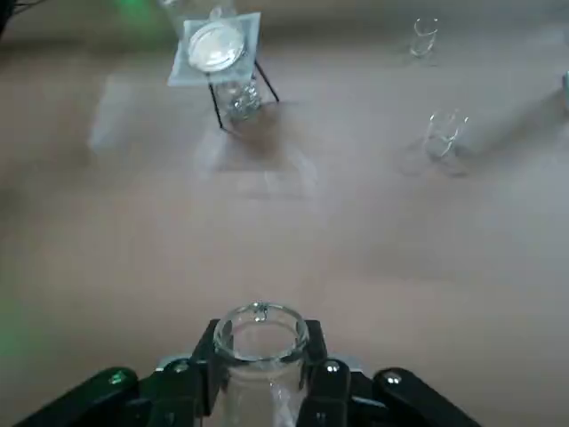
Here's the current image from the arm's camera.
**Question:** In this image, which is closer: the spot at [216, 350] or the spot at [159, 124]?
**Answer:** the spot at [216, 350]

**Question:** How far off is the spot at [421, 245] from whoever took this picture, in m? Round it.
**Answer:** 0.49 meters

**Question:** 0.05 meters — is the spot at [269, 406] closer than that to the camera? (Y/N)
**Answer:** N

**Question:** I want to know how far the spot at [478, 241] is from the camera. (Unit: m) Round it.
**Answer:** 0.48 meters

**Question:** Find the distance between the spot at [342, 197] and the camera. (Unit: m) Round it.
**Answer:** 0.53 meters

**Question:** How far away from the viewer does the spot at [362, 276] sit, in m? Round it.
**Answer:** 0.49 meters

